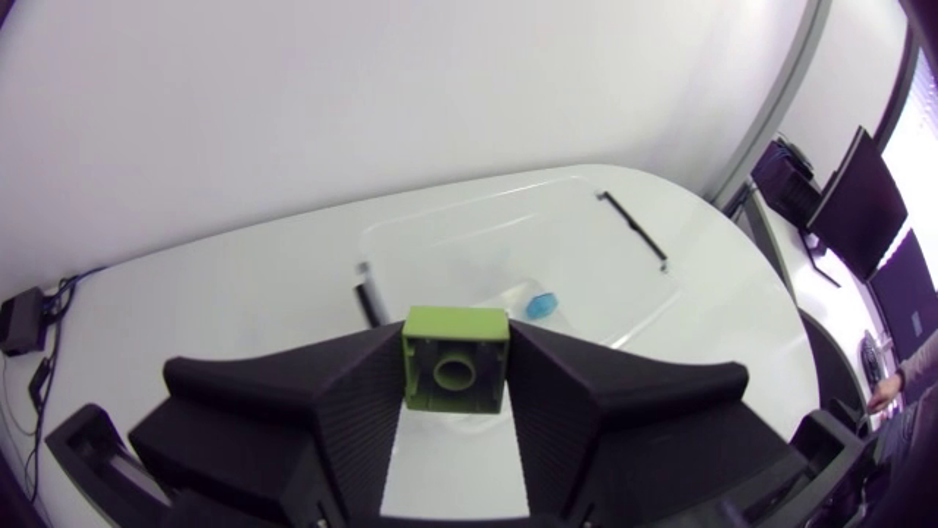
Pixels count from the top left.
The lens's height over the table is 386 mm.
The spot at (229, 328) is 0 mm above the table.
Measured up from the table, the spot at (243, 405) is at 337 mm.
